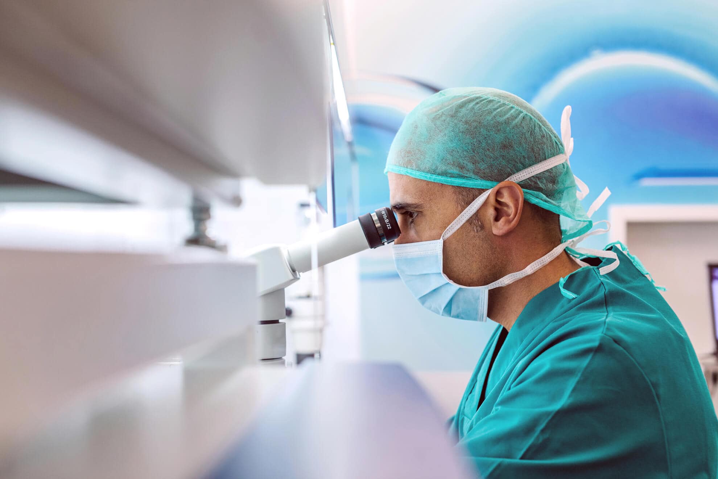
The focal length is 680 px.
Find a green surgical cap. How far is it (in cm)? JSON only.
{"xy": [489, 149], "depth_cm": 74.7}
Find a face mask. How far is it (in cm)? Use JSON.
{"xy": [476, 297], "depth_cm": 79.2}
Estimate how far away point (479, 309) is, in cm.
80.4
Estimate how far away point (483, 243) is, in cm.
77.1
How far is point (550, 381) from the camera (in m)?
0.601
